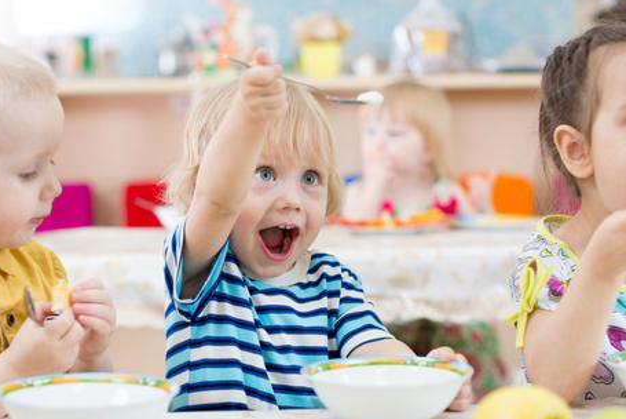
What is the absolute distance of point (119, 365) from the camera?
1.87 meters

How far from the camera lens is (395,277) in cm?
190

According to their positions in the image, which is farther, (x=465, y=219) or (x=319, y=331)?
(x=465, y=219)

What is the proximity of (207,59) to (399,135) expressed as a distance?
1739mm

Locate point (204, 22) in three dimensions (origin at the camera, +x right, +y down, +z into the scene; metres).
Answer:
(-0.50, -0.85, 4.49)

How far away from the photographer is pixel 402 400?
0.76 metres

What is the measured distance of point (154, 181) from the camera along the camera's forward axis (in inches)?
183

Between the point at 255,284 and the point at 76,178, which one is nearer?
the point at 255,284

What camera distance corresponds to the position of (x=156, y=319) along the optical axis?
6.09ft

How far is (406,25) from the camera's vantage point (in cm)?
425

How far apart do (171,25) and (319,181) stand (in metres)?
3.83

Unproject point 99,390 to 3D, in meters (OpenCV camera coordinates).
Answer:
(-0.18, 0.15, 0.80)

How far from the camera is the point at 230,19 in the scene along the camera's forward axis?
14.0 ft

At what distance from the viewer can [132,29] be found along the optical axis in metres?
4.88

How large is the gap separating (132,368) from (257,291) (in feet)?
2.59

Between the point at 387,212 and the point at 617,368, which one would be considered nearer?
the point at 617,368

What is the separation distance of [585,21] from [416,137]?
186 cm

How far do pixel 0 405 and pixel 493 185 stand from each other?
9.34 feet

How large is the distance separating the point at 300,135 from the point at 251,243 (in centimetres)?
14

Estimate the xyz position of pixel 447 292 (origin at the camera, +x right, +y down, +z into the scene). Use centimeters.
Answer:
(27, 16, 193)

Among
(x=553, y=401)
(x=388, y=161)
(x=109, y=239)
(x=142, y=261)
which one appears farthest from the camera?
(x=388, y=161)

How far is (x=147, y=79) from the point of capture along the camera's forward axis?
14.6ft

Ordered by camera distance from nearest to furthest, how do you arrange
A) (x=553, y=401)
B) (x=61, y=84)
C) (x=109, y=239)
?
1. (x=553, y=401)
2. (x=109, y=239)
3. (x=61, y=84)
